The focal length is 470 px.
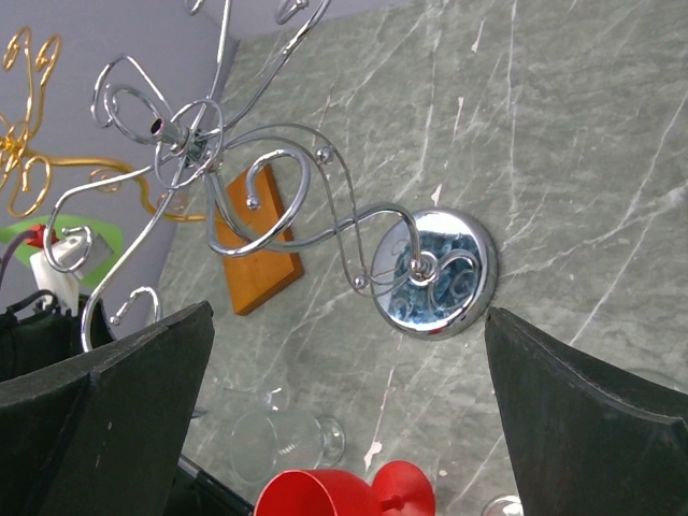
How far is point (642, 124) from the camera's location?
42.4cm

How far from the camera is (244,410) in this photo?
2.073ft

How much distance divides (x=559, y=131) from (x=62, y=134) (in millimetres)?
696

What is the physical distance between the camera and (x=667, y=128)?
0.41 meters

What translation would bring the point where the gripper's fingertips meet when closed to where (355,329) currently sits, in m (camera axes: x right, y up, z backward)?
(0.013, -0.067, -0.409)

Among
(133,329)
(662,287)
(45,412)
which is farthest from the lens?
(133,329)

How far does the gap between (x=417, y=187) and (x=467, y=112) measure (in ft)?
0.34

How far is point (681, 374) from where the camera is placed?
358mm

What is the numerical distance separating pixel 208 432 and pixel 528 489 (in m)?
0.63

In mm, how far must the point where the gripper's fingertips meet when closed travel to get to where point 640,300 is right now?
350

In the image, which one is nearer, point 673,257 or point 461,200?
point 673,257

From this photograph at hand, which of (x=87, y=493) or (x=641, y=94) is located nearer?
(x=87, y=493)

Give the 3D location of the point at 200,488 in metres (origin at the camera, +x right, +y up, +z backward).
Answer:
(-0.191, -0.308, -0.630)

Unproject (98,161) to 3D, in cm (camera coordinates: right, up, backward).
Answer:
(-26.2, 10.3, -50.7)

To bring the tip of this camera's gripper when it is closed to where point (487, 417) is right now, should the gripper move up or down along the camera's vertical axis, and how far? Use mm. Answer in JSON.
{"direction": "down", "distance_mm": 135}

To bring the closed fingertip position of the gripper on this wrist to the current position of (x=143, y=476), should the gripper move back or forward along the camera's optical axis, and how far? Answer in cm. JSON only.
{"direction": "back", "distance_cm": 4.4}

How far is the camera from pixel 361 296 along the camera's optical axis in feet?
1.85

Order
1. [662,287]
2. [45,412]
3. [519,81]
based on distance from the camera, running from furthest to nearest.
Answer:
[519,81] > [662,287] > [45,412]

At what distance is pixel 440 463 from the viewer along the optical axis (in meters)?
0.46

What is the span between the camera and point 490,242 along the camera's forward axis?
1.569 feet

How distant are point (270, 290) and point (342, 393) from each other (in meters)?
0.18

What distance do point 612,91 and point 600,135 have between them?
0.157ft

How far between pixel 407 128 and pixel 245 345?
369mm

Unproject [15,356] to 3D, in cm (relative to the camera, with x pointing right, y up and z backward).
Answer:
(-26.5, -7.9, -38.5)

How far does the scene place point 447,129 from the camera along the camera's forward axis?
55.5 centimetres

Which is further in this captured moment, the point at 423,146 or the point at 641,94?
the point at 423,146

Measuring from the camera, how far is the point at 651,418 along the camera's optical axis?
0.06 meters
